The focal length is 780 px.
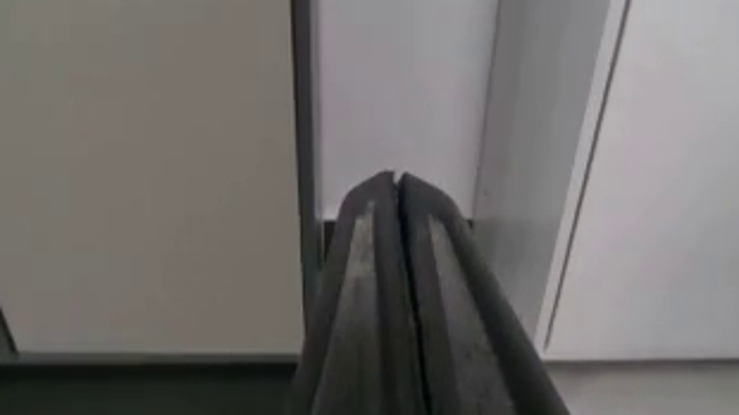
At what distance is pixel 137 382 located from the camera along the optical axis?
65.2 centimetres

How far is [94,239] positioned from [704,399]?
1.651 feet

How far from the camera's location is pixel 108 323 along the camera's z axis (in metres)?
0.521

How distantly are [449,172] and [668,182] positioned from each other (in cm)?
29.8

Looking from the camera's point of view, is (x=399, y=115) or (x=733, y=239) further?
(x=399, y=115)

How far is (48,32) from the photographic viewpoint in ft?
1.286

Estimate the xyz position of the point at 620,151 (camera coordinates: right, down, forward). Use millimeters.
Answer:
(143, -32, 453)

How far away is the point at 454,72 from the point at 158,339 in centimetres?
33.8

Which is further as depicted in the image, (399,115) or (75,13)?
(399,115)

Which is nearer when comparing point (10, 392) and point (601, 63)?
point (601, 63)

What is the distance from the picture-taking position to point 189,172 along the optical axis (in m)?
0.450

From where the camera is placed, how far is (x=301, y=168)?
0.474m

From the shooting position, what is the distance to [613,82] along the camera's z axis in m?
0.426

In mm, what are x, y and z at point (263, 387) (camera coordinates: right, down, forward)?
(-90, 153, 652)

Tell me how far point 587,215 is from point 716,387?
280 mm

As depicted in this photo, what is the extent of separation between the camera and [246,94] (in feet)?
1.378

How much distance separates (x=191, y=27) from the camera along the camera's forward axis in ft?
1.298

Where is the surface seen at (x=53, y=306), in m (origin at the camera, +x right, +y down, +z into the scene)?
(-0.211, 0.066, 0.509)

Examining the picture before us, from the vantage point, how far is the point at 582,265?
506 millimetres

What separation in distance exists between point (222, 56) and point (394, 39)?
0.281 metres

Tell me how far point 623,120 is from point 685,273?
0.134m
